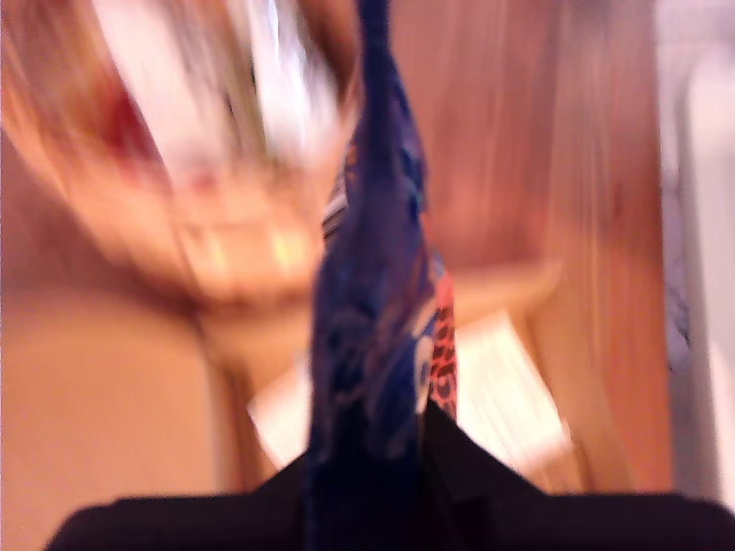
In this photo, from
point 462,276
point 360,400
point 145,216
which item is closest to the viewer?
point 360,400

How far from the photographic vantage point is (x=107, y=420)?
292mm

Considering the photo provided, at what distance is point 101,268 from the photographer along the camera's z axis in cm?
31.8

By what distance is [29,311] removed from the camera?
30.7 cm

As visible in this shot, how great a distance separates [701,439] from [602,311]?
0.095m

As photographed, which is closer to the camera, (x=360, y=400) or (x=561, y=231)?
(x=360, y=400)

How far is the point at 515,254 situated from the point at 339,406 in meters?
0.296

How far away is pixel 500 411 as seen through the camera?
31.6 cm

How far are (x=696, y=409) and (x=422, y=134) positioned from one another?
0.253 meters

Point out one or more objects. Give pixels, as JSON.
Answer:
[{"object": "bag", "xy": [374, 344]}]

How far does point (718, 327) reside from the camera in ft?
1.127

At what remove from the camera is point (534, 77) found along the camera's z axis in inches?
15.57

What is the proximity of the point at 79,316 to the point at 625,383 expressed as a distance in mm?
336

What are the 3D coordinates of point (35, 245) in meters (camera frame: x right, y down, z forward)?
(-0.207, -0.022, 0.318)

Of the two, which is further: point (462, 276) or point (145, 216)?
point (462, 276)

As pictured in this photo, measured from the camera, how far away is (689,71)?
0.412 m

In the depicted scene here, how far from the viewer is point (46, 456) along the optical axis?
0.923 ft

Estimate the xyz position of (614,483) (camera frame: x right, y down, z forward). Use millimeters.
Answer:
(142, 120, 309)
